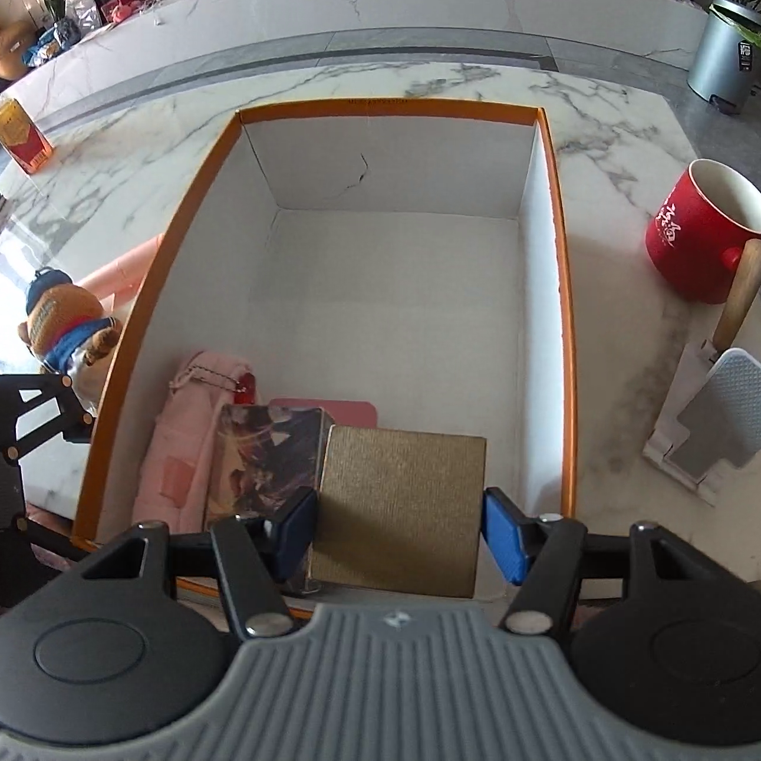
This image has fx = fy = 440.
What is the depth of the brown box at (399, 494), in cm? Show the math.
True size ≈ 4.8 cm
Edge pixels: (391, 592), (405, 431)
Size in pixels = sqrt((405 - 391)^2 + (592 - 431)^2) = 162 px
Depth = focal length * true size / size in pixels = 440 * 4.8 / 162 = 13.0 cm
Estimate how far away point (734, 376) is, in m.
0.20
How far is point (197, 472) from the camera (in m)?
0.20
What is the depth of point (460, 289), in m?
0.32
